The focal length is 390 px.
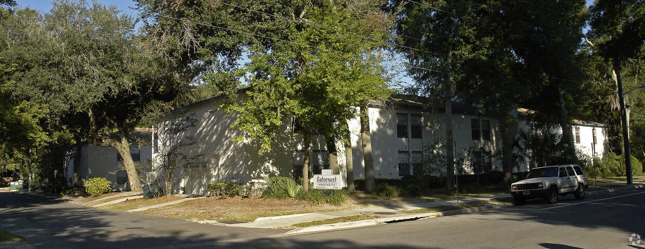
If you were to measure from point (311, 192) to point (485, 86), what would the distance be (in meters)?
14.1

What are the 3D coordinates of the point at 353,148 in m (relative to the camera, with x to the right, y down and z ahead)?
(2.04, 1.57, 25.27)

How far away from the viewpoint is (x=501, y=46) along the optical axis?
2458cm

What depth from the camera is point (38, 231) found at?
1237 cm

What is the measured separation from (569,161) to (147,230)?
79.6 ft

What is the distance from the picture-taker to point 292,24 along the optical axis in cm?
1856

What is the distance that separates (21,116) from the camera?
18312 millimetres

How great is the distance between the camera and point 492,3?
2398 cm

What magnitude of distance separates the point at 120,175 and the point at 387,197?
112 feet

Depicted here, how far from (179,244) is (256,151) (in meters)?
12.6

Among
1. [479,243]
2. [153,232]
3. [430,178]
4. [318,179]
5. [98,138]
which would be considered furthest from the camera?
[98,138]

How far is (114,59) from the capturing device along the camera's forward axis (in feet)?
75.1

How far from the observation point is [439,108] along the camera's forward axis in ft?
95.4

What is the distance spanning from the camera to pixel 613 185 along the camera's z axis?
87.6 feet

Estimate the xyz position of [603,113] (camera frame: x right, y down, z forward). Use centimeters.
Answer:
(3014, -114, 4184)

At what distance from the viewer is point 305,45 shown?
17.2 metres

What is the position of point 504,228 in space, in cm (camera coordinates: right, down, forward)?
(474, 271, 1016)

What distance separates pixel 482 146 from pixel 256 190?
2067 cm

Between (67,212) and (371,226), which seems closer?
(371,226)

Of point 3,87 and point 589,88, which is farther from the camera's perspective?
point 589,88

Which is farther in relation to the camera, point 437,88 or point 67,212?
point 437,88

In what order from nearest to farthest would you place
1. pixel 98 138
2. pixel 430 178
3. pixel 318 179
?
pixel 318 179
pixel 430 178
pixel 98 138

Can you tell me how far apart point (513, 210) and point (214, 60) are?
48.7ft
